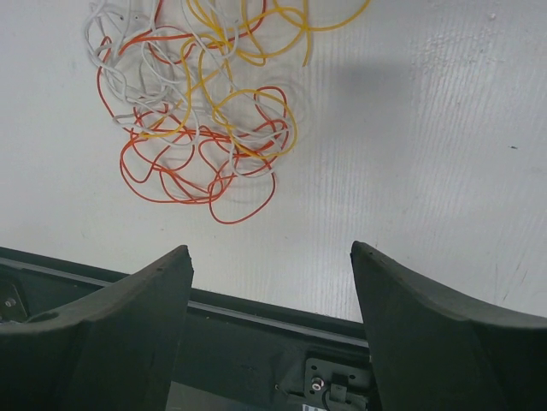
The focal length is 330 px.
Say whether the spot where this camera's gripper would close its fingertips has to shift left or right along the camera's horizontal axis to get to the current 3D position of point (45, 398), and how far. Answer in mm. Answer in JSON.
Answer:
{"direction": "left", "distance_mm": 39}

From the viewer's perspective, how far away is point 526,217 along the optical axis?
240mm

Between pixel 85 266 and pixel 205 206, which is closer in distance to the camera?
pixel 205 206

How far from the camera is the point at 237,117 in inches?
10.68

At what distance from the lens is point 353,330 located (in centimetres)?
33.3

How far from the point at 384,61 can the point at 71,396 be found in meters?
0.240

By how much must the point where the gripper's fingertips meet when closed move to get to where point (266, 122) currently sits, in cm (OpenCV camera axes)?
(-0.5, -8.8, 11.6)

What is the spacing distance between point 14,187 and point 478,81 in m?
0.472

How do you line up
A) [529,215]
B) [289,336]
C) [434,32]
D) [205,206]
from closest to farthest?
1. [434,32]
2. [529,215]
3. [205,206]
4. [289,336]

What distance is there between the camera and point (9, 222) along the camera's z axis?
417 millimetres

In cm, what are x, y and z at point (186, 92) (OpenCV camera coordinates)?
(-7.3, -9.7, 27.4)

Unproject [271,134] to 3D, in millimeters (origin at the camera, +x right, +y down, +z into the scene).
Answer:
(-3, -59, 263)

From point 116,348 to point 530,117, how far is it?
26.2 cm

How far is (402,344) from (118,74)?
29.5 cm

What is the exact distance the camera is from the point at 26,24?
29.1cm

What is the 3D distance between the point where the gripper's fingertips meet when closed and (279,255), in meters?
0.170

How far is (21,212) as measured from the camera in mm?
402

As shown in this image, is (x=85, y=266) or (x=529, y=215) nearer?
(x=529, y=215)

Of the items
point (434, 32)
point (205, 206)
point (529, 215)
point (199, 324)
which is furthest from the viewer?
point (199, 324)

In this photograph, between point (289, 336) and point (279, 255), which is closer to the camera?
point (279, 255)

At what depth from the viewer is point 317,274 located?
31.4 cm

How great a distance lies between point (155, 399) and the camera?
10.2 cm

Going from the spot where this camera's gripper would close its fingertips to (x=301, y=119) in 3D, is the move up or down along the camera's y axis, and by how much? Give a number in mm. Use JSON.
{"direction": "up", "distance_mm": 88}

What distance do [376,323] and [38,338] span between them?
9.7 cm

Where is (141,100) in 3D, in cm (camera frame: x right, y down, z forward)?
(-11.6, -9.5, 28.8)

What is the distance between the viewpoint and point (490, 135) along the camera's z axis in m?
0.225

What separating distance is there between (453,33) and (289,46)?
107 mm
